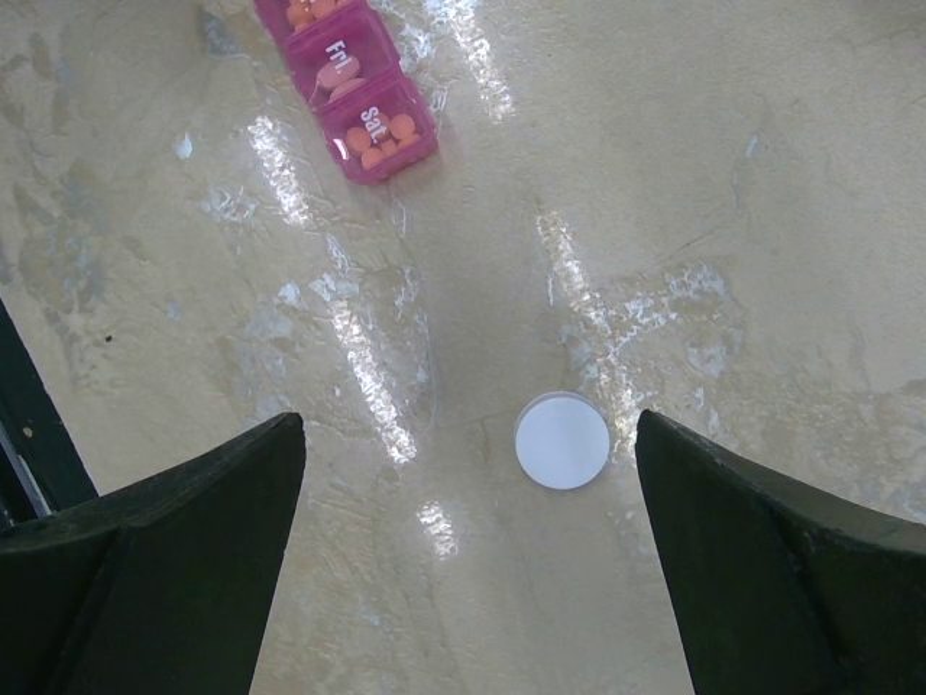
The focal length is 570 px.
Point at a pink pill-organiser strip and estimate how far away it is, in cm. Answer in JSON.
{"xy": [342, 58], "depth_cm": 21.6}
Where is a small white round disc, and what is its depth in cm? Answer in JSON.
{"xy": [560, 430], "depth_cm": 23.2}
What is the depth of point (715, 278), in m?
0.23
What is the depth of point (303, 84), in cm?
22.1
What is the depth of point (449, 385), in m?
0.24
